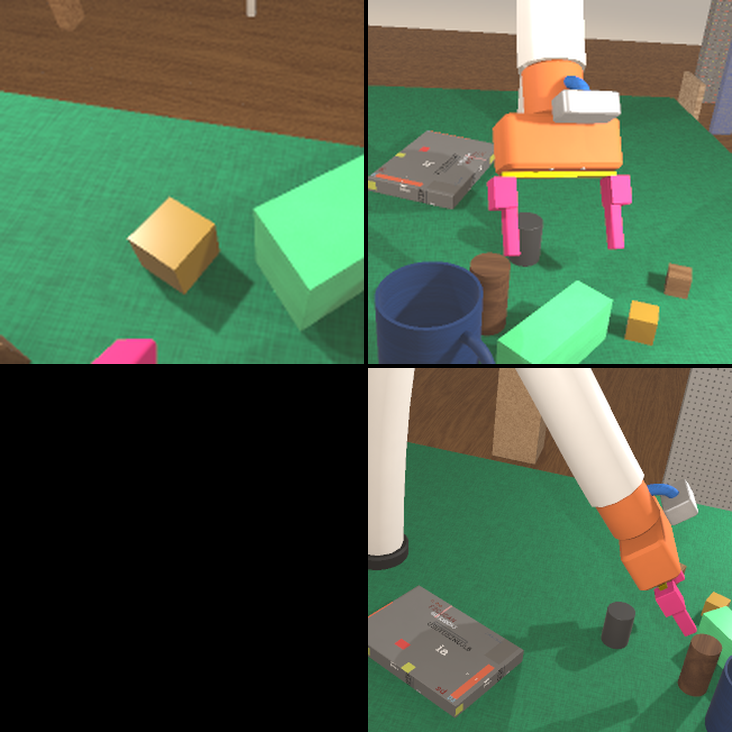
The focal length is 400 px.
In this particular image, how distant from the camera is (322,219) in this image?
159 millimetres

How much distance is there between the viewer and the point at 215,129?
0.269 meters

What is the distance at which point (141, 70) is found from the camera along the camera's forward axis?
163.6cm

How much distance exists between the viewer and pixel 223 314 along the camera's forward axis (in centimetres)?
19.4

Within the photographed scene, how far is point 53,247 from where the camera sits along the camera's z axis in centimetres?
23.4
